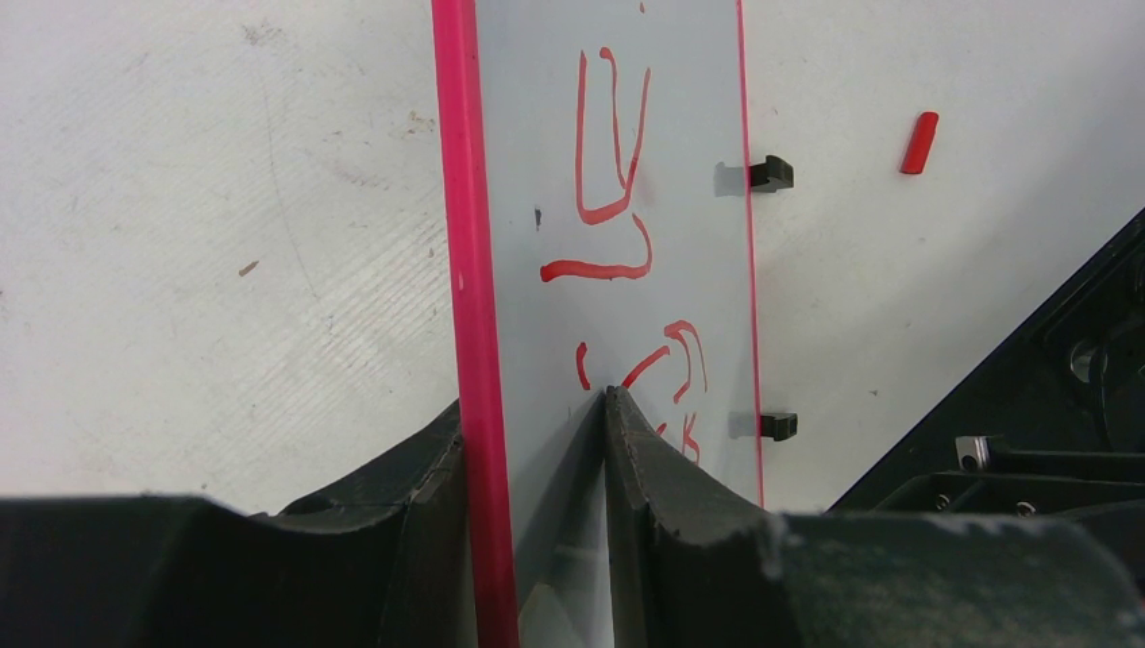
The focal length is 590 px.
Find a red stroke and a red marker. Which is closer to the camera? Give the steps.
Red stroke: pixel (562, 269), depth ≈ 12.8 cm
Red marker: pixel (928, 120), depth ≈ 37.8 cm
Comparison: 12.8 < 37.8
Closer to the camera: red stroke
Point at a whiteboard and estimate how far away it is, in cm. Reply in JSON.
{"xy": [606, 290], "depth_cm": 14.9}
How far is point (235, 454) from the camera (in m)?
0.33
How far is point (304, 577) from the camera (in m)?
0.05
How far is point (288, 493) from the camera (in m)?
0.33
